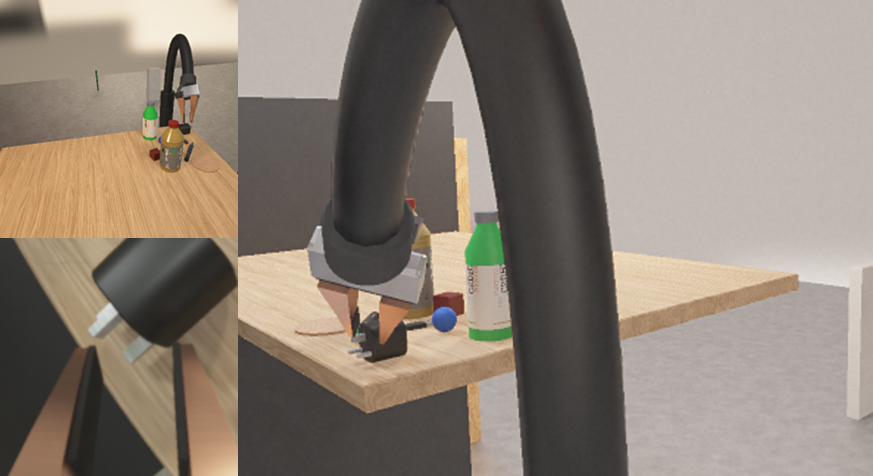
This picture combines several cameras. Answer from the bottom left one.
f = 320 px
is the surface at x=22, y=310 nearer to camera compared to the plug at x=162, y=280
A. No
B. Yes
A.
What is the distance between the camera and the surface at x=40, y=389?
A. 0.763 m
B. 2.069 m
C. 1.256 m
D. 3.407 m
A.
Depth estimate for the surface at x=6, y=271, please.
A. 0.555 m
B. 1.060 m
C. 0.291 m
B.
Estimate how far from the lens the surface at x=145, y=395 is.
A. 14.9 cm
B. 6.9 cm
A.
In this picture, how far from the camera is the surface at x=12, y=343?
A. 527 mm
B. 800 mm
B.
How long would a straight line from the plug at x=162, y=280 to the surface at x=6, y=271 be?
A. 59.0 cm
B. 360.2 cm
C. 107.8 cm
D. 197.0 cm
C.
